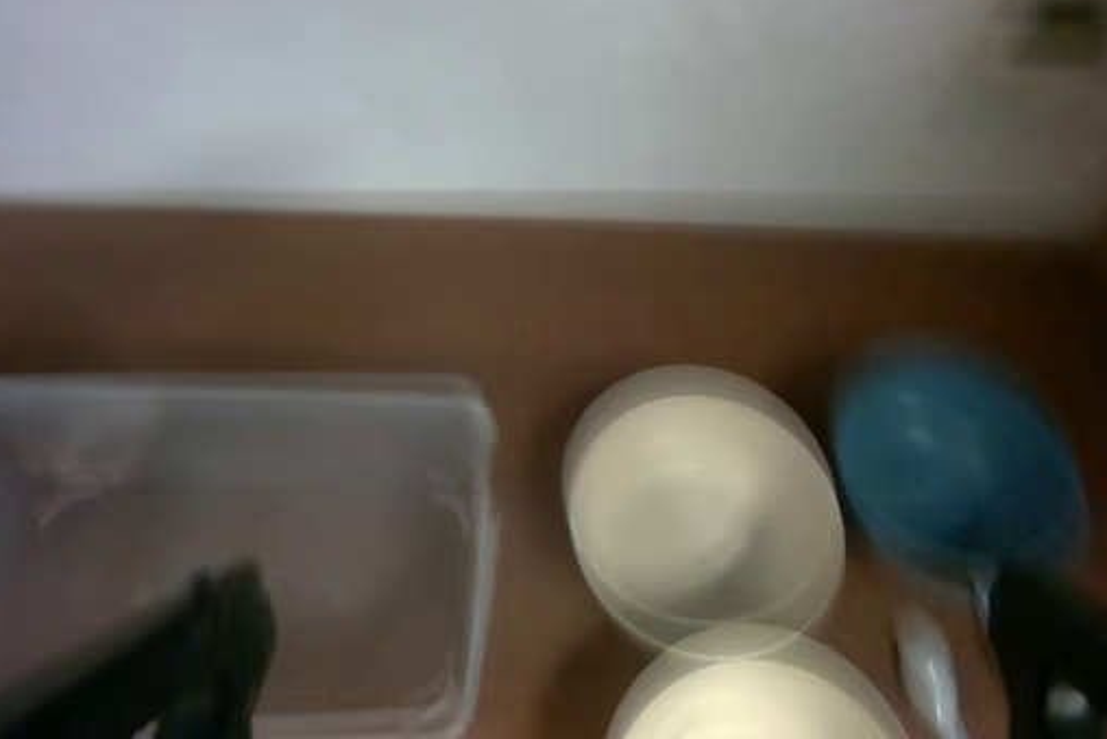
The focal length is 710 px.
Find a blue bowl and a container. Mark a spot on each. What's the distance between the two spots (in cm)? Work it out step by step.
Blue bowl: at (959, 487), depth ≈ 52.8 cm
Container: at (709, 535), depth ≈ 49.0 cm
Offset in the image plane ≈ 19.5 cm
Depth offset = 52.8 - 49.0 = 3.8 cm
Distance = √(offset in the image plane² + depth offset²) = √(19.5² + 3.8²) = 19.9 cm
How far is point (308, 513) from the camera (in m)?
0.469
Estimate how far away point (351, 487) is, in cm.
48.3
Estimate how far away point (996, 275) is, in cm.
66.7
